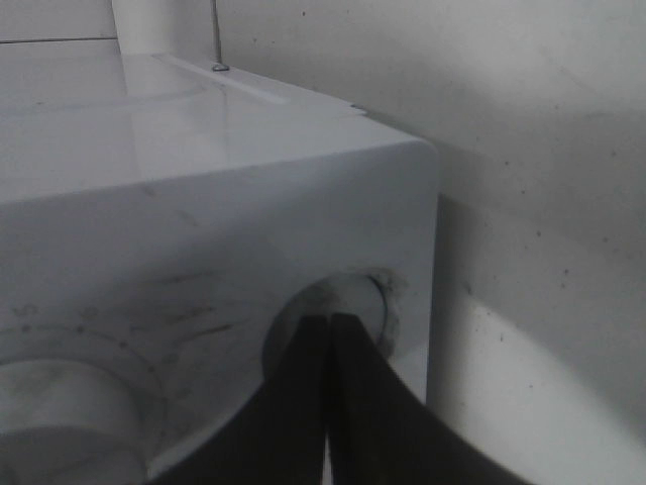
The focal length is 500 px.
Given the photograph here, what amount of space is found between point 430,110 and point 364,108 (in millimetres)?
41

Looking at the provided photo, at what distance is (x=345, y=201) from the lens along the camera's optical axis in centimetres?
11.4

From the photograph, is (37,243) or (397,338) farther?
(397,338)

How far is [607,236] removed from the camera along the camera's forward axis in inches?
4.09

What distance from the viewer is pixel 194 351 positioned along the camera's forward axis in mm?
108

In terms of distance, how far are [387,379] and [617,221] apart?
0.185 feet

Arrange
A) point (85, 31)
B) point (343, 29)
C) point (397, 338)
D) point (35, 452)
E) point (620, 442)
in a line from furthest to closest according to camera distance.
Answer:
point (85, 31)
point (343, 29)
point (397, 338)
point (620, 442)
point (35, 452)

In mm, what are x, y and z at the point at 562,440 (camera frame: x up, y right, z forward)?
(-53, 58, 124)

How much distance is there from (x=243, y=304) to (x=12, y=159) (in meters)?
0.058

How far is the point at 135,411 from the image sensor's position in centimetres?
9.7

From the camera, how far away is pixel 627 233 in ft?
0.327

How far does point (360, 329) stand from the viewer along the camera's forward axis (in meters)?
0.108

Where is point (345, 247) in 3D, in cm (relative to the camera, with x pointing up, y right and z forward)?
(-0.6, 0.5, 11.7)

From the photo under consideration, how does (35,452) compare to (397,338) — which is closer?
(35,452)

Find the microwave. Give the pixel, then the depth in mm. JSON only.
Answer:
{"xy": [303, 217], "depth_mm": 110}

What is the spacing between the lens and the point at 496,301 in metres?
0.138

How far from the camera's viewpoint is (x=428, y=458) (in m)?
0.065

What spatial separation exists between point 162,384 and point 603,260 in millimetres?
95

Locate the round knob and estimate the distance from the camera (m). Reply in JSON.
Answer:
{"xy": [352, 299], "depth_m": 0.123}
